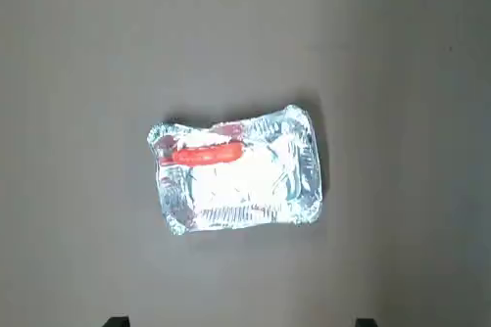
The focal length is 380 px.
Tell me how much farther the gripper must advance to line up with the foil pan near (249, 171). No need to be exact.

386 millimetres

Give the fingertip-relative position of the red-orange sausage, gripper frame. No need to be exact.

left by 52 millimetres, up by 71 millimetres, forward by 379 millimetres

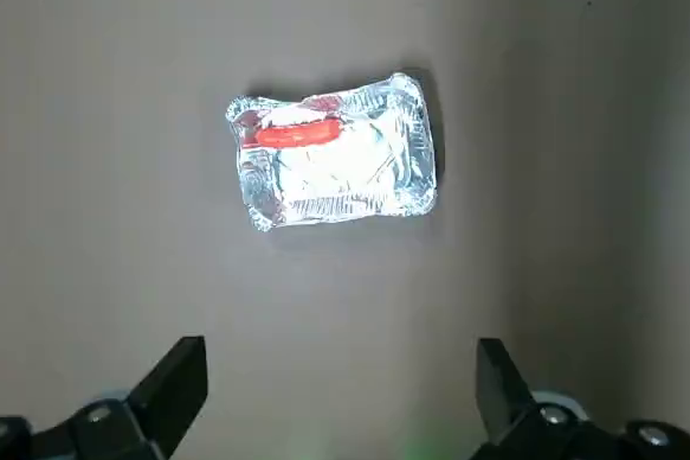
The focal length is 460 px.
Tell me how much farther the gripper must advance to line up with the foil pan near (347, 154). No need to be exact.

389 millimetres

